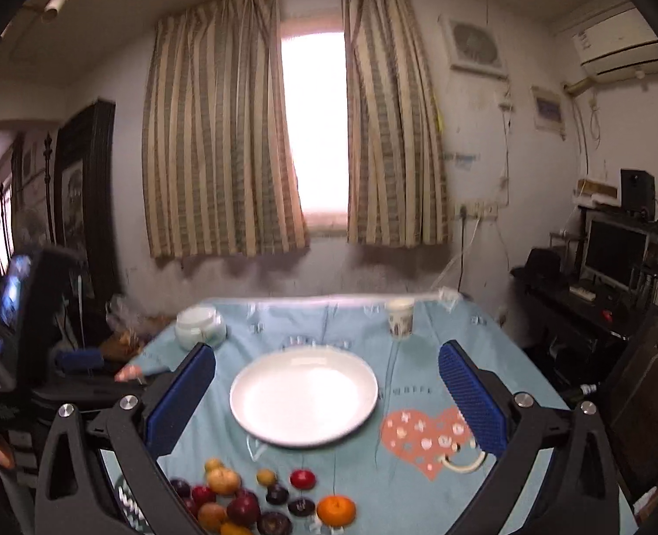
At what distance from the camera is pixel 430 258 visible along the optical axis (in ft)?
4.053

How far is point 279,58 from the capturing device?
0.938m

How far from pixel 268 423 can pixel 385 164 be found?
0.959 meters

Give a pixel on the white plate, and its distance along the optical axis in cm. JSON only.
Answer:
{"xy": [304, 394], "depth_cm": 44.1}

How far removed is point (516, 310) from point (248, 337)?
1.404 metres

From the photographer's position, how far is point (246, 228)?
1.078m

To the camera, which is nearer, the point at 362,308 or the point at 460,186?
the point at 362,308

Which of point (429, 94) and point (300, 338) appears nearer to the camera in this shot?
point (300, 338)

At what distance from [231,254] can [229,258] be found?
27 millimetres

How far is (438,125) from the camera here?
96.1 cm

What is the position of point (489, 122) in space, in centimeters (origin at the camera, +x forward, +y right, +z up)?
(101.8, 79.8, 72.1)

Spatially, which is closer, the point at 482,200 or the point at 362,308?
the point at 362,308

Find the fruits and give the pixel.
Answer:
(243, 502)

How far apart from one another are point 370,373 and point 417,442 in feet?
0.510

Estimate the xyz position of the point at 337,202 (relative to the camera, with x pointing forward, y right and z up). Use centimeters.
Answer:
(120.1, 4.0, 29.6)

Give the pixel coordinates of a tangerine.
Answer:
(336,509)

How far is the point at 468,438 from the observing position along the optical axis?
0.985ft

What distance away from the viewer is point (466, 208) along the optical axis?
3.786ft

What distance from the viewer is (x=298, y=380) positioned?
479mm

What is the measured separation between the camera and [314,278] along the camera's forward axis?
1.303 meters
